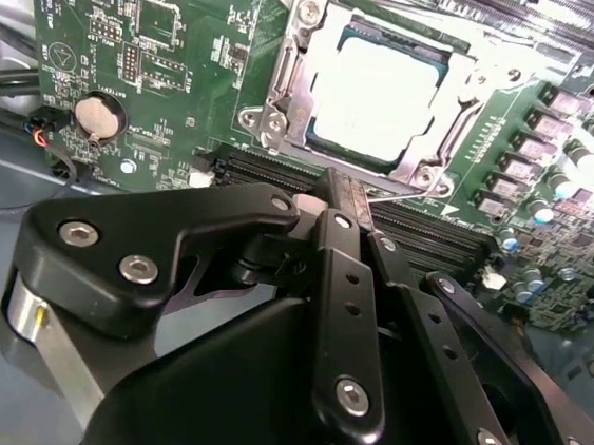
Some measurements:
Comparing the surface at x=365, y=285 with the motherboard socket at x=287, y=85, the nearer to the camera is the surface at x=365, y=285.
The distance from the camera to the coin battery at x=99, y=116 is 19.1 cm.
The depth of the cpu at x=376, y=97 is 16.6 cm.
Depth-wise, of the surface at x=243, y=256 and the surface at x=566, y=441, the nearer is the surface at x=566, y=441.
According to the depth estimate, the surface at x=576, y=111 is 15.9 cm from the camera.
